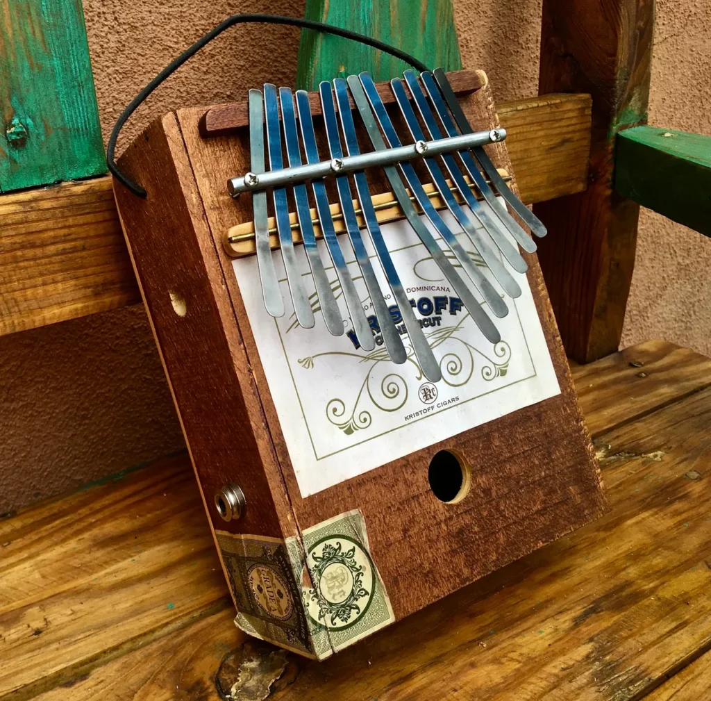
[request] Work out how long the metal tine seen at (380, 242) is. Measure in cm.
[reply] 14 cm.
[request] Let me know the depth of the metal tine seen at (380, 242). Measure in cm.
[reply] 51 cm.
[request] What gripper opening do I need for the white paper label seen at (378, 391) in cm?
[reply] 12 cm.
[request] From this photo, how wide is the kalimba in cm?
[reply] 17 cm.
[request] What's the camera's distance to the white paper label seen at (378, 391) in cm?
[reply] 52 cm.
